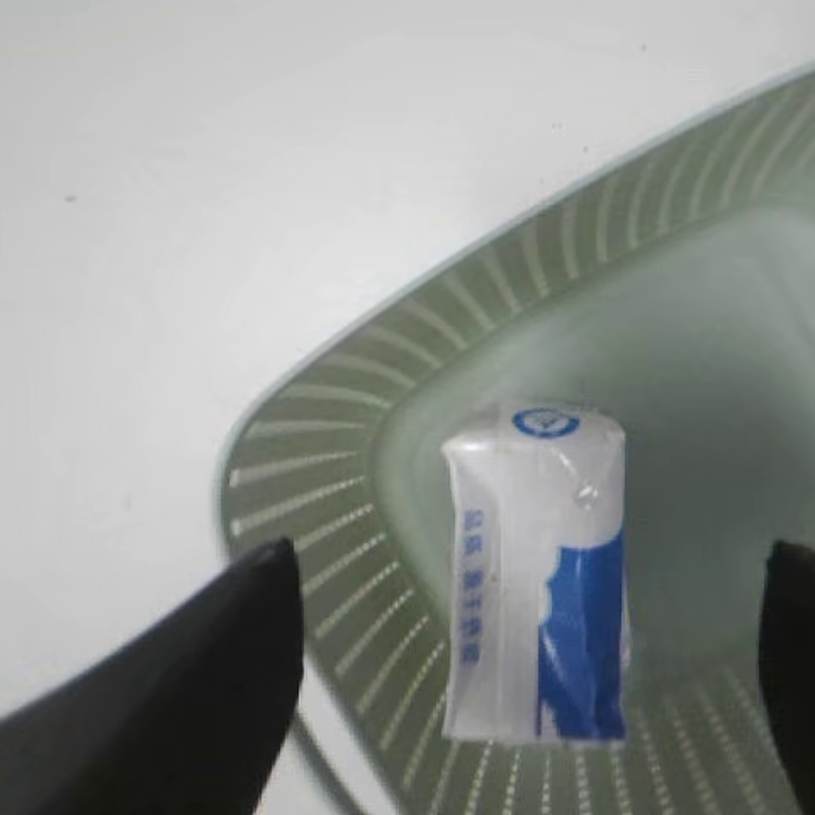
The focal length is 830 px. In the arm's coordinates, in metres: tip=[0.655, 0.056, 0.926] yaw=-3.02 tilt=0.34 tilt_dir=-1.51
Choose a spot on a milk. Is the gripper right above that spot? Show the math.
Milk: at (535, 578)
Spot straight below the gripper: (522, 537)
Offset right in the picture ~ 0.003 m
Offset up in the picture ~ -0.008 m
Picture right, in the arm's axes = (cos(yaw), sin(yaw)) = (cos(-3.02), sin(-3.02)) = (-0.993, -0.121)
Picture up, in the arm's axes = (-sin(yaw), cos(yaw)) = (0.121, -0.993)
Move = offset right * picture right + offset up * picture up = 0.003 * (-0.993, -0.121) + (-0.008) * (0.121, -0.993) = (-0.004, 0.008) m
Goal = tip + move = (0.655, 0.056) + (-0.004, 0.008) = (0.651, 0.064) m
Length of the move = sqrt((-0.004)**2 + 0.008**2) = 0.009 m
Lined up (within 0.02 m)? 0.009 < 0.02, so yes
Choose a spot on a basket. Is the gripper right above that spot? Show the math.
Basket: at (785, 204)
Spot straight below the gripper: (522, 537)
Offset right in the picture ~ 0.085 m
Offset up in the picture ~ 0.086 m
Picture right, in the arm's axes = (cos(yaw), sin(yaw)) = (cos(-3.02), sin(-3.02)) = (-0.993, -0.121)
Picture up, in the arm's axes = (-sin(yaw), cos(yaw)) = (0.121, -0.993)
Move = offset right * picture right + offset up * picture up = 0.085 * (-0.993, -0.121) + 0.086 * (0.121, -0.993) = (-0.074, -0.096) m
Goal = tip + move = (0.655, 0.056) + (-0.074, -0.096) = (0.581, -0.040) m
Length of the move = sqrt((-0.074)**2 + (-0.096)**2) = 0.121 m
Lined up (within 0.02 m)? 0.121 >= 0.02, so no
